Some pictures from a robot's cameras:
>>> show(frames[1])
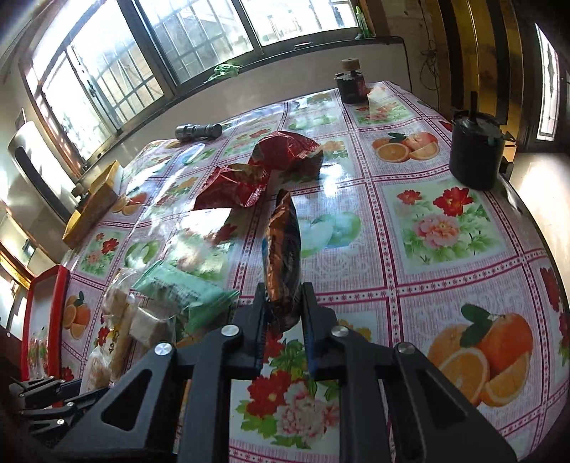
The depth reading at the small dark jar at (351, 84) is 33 cm.
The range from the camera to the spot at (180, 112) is 105 cm.
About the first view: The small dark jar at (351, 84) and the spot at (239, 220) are 34 cm apart.
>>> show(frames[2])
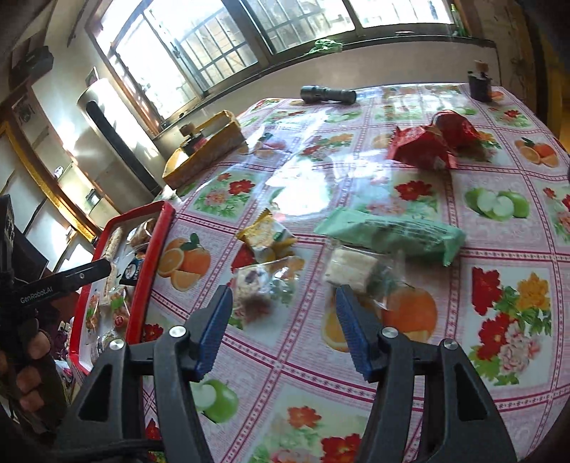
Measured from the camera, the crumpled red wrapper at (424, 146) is 18 cm away.
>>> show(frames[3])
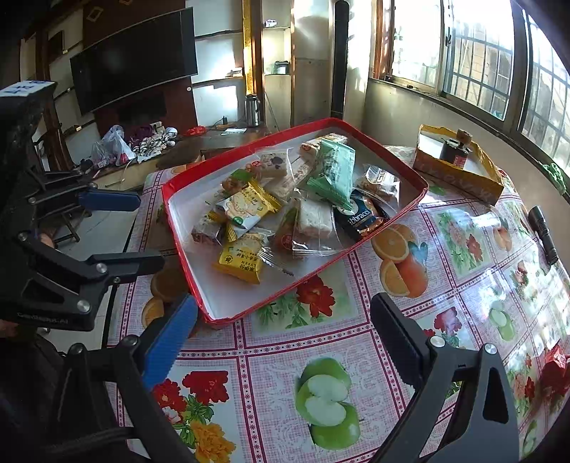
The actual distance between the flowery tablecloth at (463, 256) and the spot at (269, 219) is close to 26 cm.
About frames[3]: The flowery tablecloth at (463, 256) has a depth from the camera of 22 cm.
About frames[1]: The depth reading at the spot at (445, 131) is 21 cm.
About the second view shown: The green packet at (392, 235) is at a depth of 16 cm.
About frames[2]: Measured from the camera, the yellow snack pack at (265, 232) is 24 cm away.
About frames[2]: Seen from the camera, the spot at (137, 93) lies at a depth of 143 cm.
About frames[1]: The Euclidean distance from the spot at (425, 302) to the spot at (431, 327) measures 2 cm.
